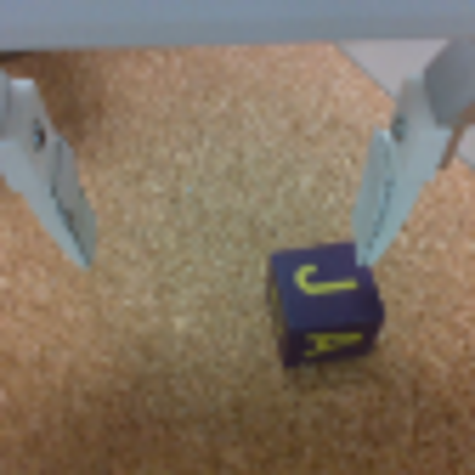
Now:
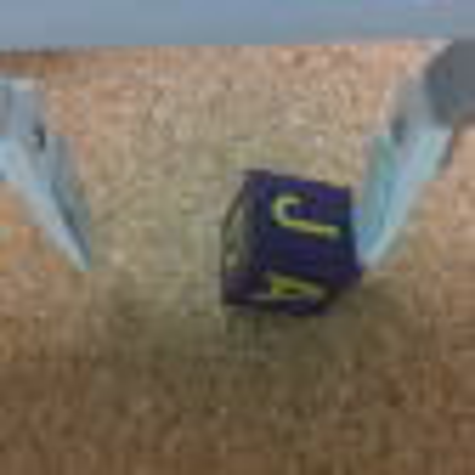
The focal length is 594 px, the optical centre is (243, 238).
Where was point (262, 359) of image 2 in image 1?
[331, 398]
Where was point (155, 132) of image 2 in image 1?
[185, 206]
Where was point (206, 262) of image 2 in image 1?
[261, 318]
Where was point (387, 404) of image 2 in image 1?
[446, 422]
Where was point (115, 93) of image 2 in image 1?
[140, 173]
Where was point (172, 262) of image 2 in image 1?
[229, 322]
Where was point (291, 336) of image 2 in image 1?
[350, 374]
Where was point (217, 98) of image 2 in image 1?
[233, 170]
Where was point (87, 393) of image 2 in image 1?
[182, 452]
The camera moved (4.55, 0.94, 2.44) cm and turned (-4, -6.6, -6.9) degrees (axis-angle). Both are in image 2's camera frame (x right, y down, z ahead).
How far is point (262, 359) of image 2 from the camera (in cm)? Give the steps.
Same point in image 1: (331, 398)
Lens distortion: small
With the camera's turn undone = (331, 398) rotated by (4, 6.6, 6.9) degrees = (382, 371)
Parallax in x = 382 - 262 = 120 px
Pixels from centre = 382 - 243 = 139 px
Depth = (focal length * move right - pixels from centre * move ahead) / parallax = (594 * 4.55 - 139 * 2.44) / 120 = (2702.7 - 339.16) / 120 = 2363.54 / 120 = 19.7 cm
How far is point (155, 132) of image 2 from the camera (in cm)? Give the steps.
Same point in image 1: (185, 206)
Lens distortion: small
With the camera's turn undone = (185, 206) rotated by (4, 6.6, 6.9) degrees = (260, 162)
Parallax in x = 260 - 155 = 105 px
Pixels from centre = 260 - 243 = 17 px
Depth = (focal length * move right - pixels from centre * move ahead) / parallax = (594 * 4.55 - 17 * 2.44) / 105 = (2702.7 - 41.48) / 105 = 2661.22 / 105 = 25.3 cm
